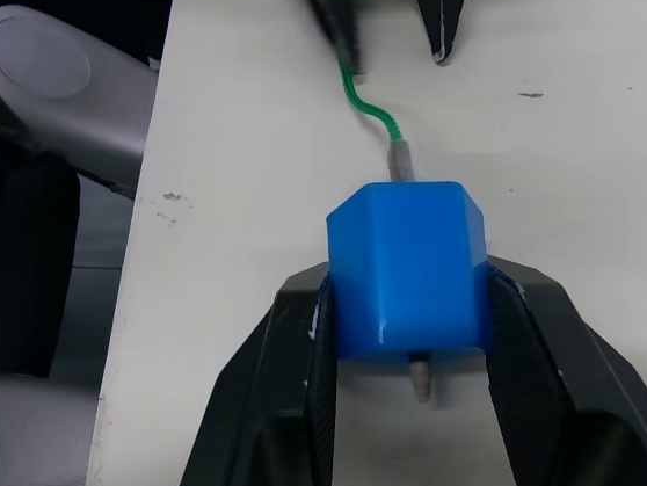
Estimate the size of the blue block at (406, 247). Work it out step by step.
Actual size: about 3.0 cm
Opposite edges: (402, 183), (414, 352)
Size in the image = sqrt((414 - 402)^2 + (352 - 183)^2) = 169 px
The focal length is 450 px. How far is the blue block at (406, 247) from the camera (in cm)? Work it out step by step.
Distance from the camera = focal length * actual size / size in the image = 450 * 3.0 / 169 = 8.0 cm
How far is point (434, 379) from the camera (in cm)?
9.3
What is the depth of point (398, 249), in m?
0.079
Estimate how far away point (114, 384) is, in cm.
9.5
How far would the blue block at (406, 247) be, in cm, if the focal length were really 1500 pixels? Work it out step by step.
Distance from the camera = focal length * actual size / size in the image = 1500 * 3.0 / 169 = 26.6 cm
